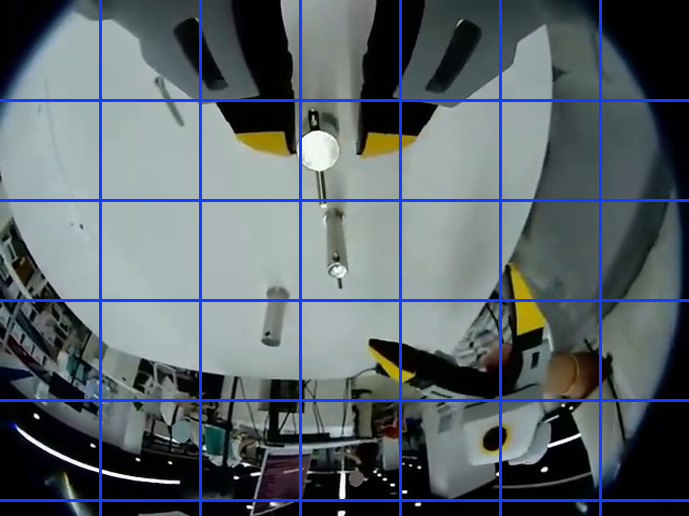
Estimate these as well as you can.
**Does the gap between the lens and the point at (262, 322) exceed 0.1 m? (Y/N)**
Y

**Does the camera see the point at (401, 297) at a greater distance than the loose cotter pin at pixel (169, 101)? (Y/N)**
Y

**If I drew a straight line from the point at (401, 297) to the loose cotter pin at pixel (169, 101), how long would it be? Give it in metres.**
About 0.317 m

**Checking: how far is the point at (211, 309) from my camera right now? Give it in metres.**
About 0.285 m

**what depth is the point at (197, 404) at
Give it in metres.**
About 1.542 m

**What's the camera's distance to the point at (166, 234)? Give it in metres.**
About 0.197 m

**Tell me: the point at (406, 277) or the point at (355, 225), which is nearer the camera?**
The point at (355, 225)

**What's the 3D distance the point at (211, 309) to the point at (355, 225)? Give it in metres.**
About 0.236 m

